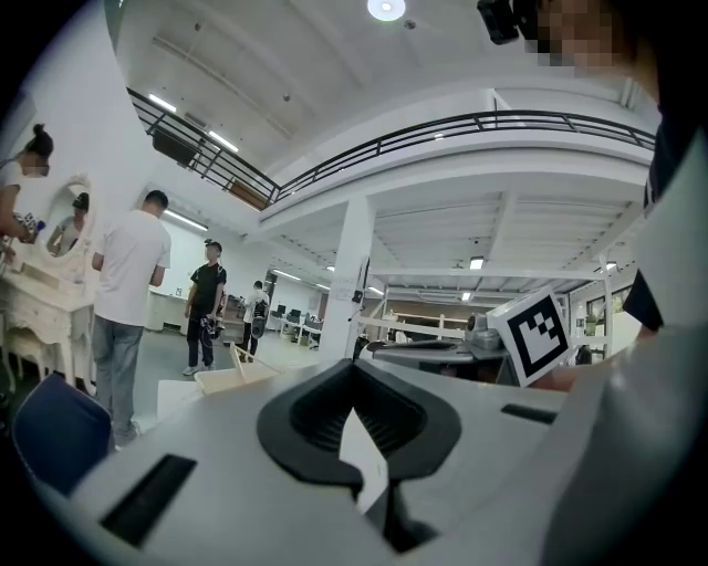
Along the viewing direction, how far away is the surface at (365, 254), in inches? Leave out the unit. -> 63.2
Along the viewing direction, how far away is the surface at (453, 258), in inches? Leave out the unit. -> 123.3
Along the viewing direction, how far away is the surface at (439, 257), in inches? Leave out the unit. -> 126.9
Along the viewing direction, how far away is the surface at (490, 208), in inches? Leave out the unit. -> 65.6
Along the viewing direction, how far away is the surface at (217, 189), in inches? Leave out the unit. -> 90.9
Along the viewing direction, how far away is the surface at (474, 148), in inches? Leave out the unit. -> 43.1
